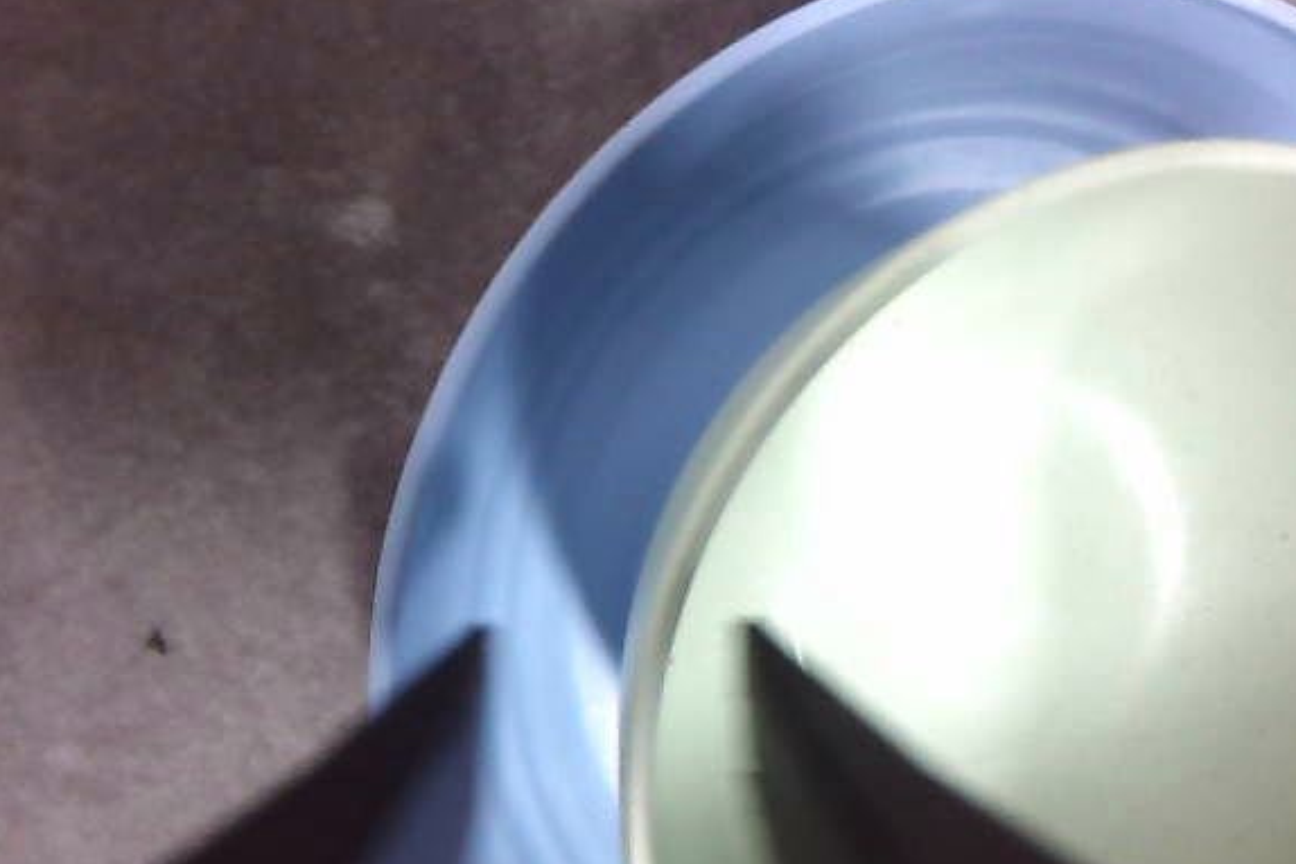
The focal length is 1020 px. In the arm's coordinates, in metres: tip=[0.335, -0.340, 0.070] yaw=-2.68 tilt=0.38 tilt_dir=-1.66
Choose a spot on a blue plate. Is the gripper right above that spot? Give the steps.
Blue plate: pixel (931, 86)
Going straight down, the gripper lands at: (628, 651)
Gap right in the picture: about 0.054 m
Gap up in the picture: about 0.076 m
Picture right, in the arm's axes = (cos(yaw), sin(yaw)) = (cos(-2.68), sin(-2.68)) = (-0.895, -0.445)
Picture up, in the arm's axes = (-sin(yaw), cos(yaw)) = (0.445, -0.895)
Move = gap right * picture right + gap up * picture up = 0.054 * (-0.895, -0.445) + 0.076 * (0.445, -0.895) = (-0.015, -0.092) m
Goal = tip + move = (0.335, -0.340) + (-0.015, -0.092) = (0.320, -0.432) m
Distance to move = sqrt((-0.015)^2 + (-0.092)^2) = 0.093 m
Lined up (within 0.02 m)? 0.093 >= 0.02, so no
